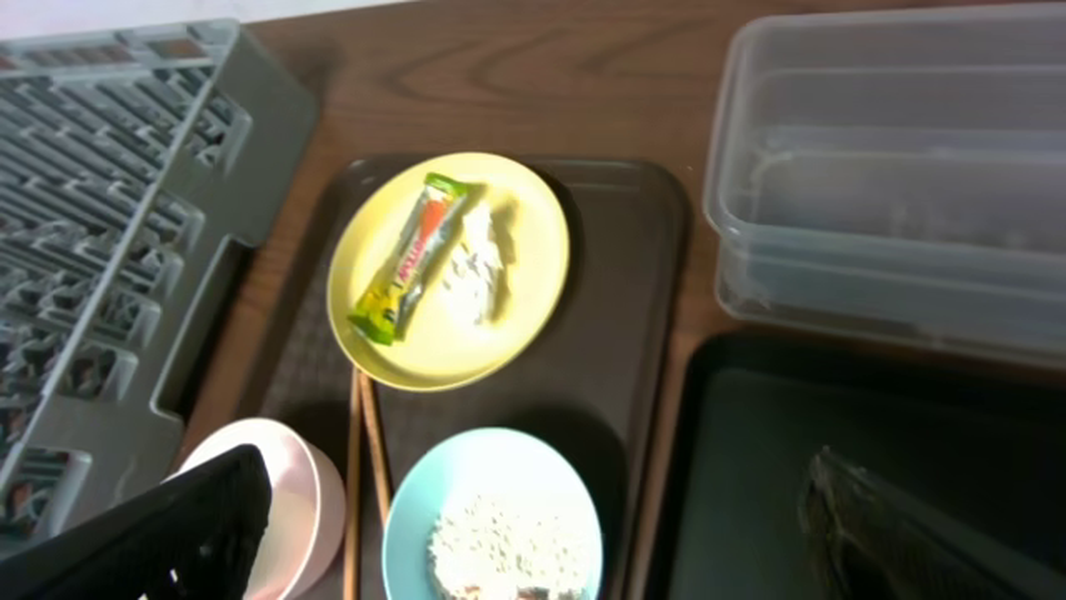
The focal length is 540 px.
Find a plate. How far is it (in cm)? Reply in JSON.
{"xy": [450, 350], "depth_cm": 37.3}
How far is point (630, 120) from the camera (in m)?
0.41
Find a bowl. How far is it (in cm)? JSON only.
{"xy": [493, 460], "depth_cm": 31.4}
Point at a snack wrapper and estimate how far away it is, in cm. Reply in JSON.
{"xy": [387, 302], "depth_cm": 39.4}
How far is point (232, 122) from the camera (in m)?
0.44
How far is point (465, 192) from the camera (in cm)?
40.6
